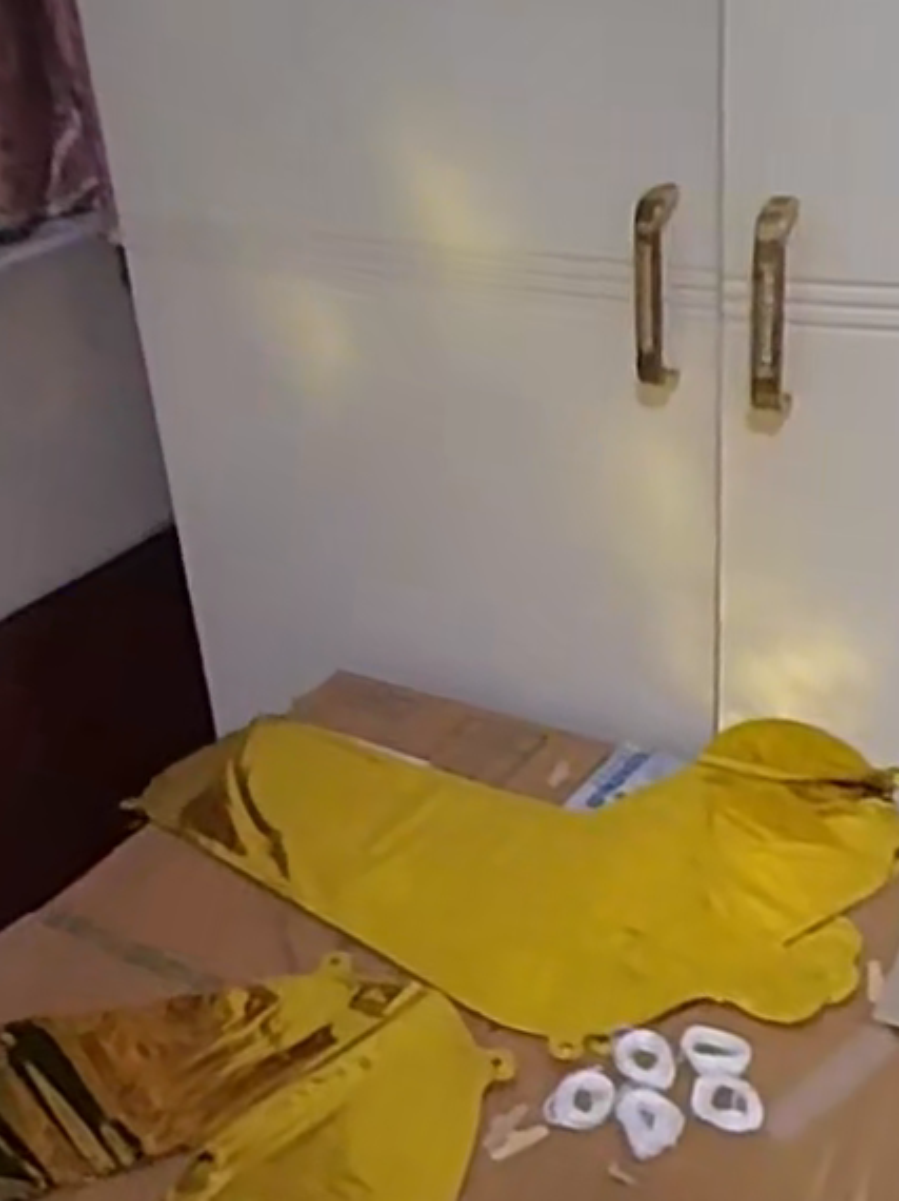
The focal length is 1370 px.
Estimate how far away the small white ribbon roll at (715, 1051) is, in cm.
59.0
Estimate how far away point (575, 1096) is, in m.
0.57
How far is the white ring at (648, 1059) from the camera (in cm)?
59.1
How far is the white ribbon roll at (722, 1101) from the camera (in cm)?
56.6
